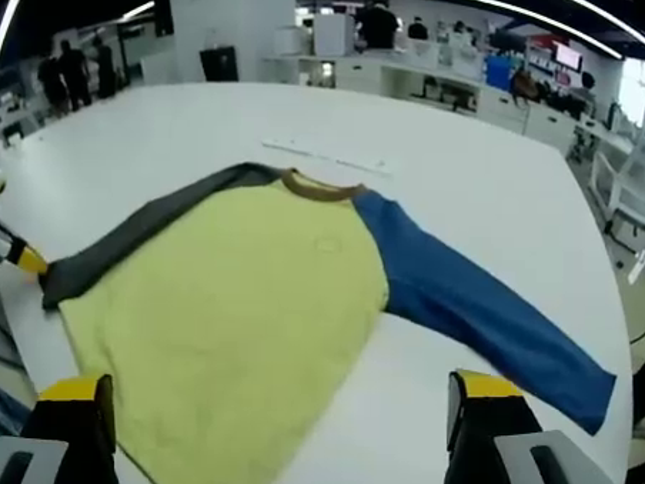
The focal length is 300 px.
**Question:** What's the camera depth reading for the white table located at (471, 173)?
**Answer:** Roughly 54 centimeters.

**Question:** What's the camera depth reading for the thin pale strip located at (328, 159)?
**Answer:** Roughly 55 centimeters.

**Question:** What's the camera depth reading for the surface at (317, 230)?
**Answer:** Roughly 37 centimeters.

